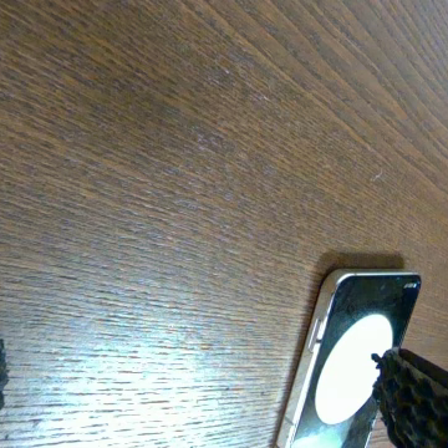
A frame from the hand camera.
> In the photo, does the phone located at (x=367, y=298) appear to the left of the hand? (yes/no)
No.
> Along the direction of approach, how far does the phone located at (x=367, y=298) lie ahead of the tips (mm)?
74 millimetres.
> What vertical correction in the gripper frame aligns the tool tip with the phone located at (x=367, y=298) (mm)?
34 millimetres down.
